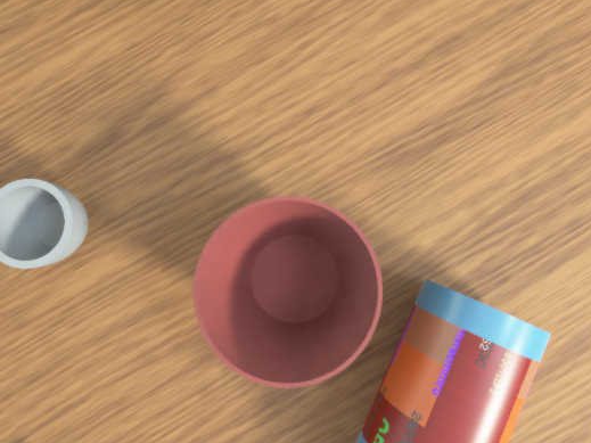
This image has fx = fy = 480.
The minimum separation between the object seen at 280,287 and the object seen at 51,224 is 8.5 cm.
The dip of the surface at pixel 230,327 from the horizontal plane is 77°.
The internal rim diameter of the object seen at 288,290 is 8.5 cm.
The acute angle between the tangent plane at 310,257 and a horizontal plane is 0°.
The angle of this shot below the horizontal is 87°.
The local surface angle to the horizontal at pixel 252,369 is 77°.
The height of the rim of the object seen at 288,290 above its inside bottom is 6.8 cm.
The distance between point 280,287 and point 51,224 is 14.6 cm.
